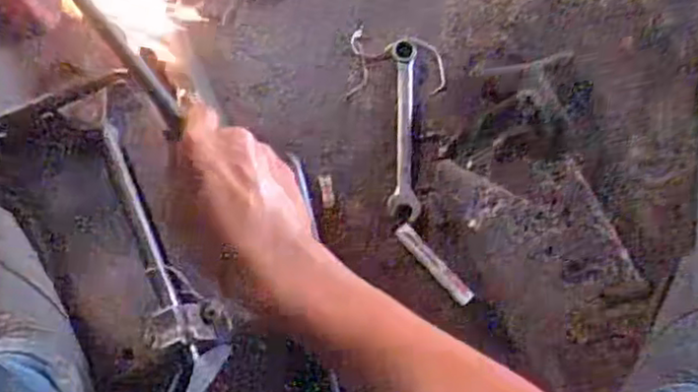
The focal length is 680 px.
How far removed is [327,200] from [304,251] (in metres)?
0.33

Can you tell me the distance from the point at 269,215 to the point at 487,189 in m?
0.33

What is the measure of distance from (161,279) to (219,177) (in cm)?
23.2

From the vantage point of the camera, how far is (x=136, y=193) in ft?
2.00

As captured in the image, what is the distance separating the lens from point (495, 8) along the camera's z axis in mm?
750

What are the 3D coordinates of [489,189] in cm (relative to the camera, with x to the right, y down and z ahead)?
(13.6, -0.6, 66.3)

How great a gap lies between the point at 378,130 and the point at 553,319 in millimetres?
261

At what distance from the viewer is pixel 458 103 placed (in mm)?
715

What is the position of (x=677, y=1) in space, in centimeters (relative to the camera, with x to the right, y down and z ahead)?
(34.1, -20.2, 71.0)

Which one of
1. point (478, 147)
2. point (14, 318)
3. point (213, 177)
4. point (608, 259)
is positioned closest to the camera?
point (213, 177)

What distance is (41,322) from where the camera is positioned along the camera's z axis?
572mm

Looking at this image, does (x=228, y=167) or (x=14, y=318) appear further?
(x=14, y=318)

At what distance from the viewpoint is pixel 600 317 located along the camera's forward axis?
0.62 meters

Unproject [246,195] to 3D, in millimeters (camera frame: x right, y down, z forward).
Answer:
(-57, 0, 385)

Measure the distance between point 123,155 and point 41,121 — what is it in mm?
79

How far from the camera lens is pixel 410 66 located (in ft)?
2.43

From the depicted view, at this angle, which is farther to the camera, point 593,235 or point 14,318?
point 593,235

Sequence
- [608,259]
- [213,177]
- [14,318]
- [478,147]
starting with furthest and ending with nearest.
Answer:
[478,147]
[608,259]
[14,318]
[213,177]

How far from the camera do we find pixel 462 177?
0.68 meters

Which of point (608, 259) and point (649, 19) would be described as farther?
point (649, 19)

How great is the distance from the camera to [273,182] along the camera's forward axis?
0.40 metres

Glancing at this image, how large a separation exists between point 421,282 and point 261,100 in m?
0.26

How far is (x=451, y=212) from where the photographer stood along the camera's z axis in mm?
687
